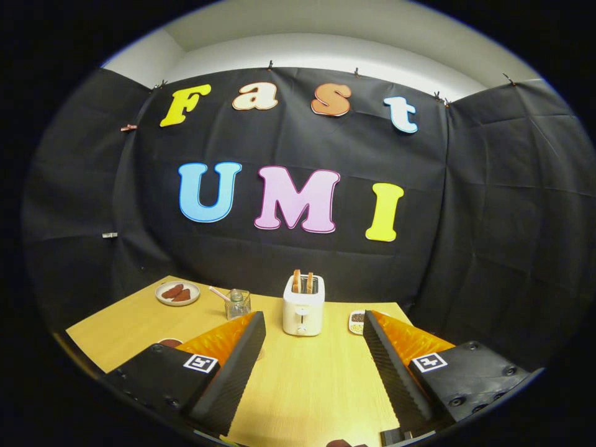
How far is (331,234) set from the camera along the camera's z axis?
34.21 inches

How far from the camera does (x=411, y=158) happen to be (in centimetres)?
83.7

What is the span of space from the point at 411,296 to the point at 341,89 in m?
1.311

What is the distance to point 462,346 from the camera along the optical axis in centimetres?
5.3

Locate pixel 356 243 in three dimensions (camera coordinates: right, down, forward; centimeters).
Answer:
(25.5, 9.8, 86.9)

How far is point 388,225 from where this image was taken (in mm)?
861

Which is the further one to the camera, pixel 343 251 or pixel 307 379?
pixel 343 251

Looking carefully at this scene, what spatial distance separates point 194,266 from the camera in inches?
35.94

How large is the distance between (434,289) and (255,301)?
86.6 centimetres

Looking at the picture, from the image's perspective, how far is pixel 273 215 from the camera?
34.29 inches

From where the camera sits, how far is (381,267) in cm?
87.4

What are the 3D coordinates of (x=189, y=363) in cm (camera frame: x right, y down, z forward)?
(-5.1, 6.9, 5.9)

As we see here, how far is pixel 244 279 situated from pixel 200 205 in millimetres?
450

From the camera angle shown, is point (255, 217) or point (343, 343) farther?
point (255, 217)

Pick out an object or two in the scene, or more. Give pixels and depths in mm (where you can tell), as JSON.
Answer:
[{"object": "white plate", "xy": [177, 293], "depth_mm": 712}, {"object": "small clear glass vessel", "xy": [237, 303]}, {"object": "white toaster", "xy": [303, 305], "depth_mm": 521}]

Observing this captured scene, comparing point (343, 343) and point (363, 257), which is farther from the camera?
point (363, 257)

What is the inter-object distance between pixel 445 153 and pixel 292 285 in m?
1.064

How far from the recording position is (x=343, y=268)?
0.877m
